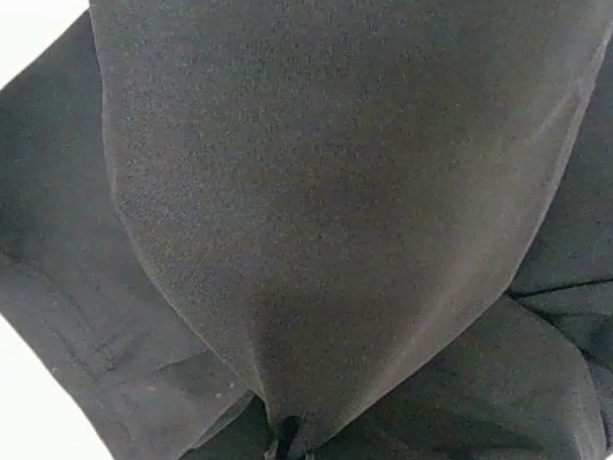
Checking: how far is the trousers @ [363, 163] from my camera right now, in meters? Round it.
0.10m
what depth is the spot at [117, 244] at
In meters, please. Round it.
0.29m
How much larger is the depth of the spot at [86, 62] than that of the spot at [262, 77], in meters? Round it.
0.15m
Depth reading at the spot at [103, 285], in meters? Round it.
0.31m
